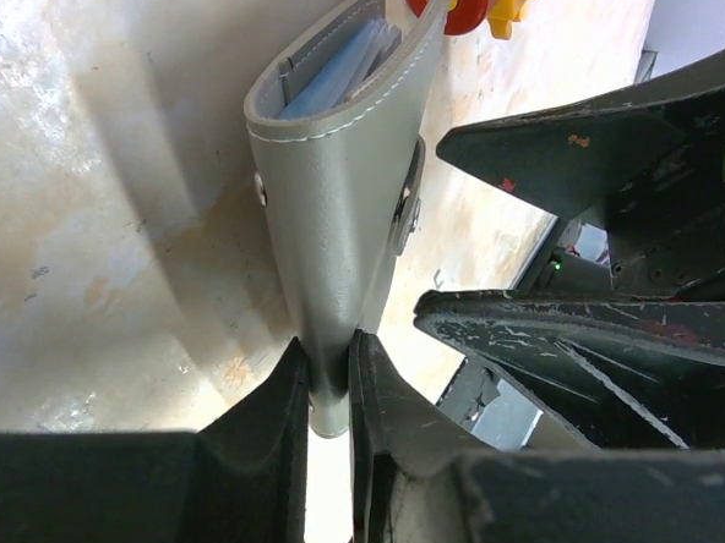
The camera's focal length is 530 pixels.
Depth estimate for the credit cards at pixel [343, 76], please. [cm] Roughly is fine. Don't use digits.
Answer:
Twelve centimetres
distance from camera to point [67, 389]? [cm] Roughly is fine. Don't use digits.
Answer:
Eleven centimetres
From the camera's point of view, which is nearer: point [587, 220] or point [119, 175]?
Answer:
Point [119, 175]
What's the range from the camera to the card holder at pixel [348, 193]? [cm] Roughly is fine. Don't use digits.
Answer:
Ten centimetres
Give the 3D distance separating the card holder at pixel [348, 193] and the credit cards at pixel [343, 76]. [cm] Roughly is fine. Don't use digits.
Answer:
Three centimetres
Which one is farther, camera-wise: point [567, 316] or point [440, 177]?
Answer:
Point [440, 177]
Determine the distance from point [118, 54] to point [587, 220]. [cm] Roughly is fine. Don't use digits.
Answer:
Seventeen centimetres
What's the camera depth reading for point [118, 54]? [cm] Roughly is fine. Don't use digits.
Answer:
Nine centimetres
